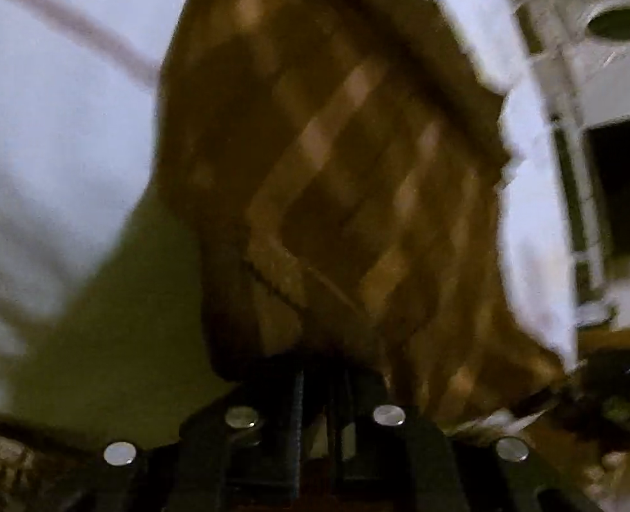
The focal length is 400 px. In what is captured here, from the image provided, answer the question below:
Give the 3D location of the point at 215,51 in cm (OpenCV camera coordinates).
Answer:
(-4.2, -8.5, 14.5)

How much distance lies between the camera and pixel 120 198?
12.3 cm

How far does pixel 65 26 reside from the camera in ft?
0.347

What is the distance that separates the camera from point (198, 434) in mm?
64

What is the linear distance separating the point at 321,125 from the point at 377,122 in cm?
5.3

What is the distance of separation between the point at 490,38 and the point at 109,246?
839 millimetres

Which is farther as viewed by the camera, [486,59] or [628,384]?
[486,59]

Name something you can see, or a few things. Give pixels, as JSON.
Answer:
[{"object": "brown checked cloth", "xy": [332, 142]}]

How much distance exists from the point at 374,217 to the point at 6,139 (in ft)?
0.530

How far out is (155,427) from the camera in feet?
0.410

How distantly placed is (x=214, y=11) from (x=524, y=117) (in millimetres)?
799

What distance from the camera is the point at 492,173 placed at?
382 millimetres

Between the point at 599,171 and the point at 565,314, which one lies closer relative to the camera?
the point at 565,314

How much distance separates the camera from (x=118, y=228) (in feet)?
0.397

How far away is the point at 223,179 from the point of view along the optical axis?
0.449 ft

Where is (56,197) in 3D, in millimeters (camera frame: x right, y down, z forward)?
(-82, -18, 105)

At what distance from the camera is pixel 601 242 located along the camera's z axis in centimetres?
144.7

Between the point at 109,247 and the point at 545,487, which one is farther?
the point at 109,247
